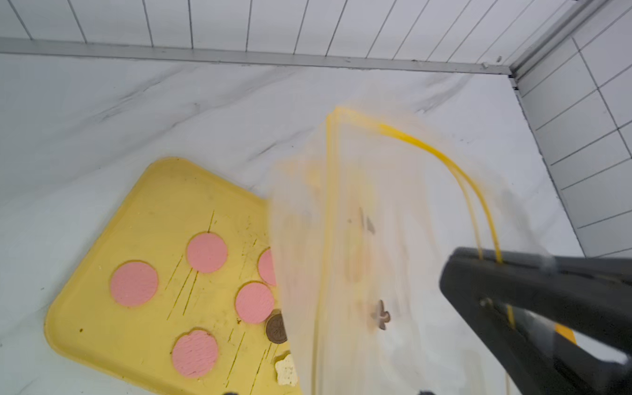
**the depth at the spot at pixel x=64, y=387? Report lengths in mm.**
273 mm.

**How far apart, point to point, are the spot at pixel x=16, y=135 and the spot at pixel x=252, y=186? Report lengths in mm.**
251 mm.

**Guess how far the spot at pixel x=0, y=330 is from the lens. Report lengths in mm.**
274 mm.

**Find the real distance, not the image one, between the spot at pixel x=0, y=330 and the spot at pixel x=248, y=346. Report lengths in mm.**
223 mm.

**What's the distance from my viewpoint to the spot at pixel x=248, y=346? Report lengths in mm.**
333 mm.

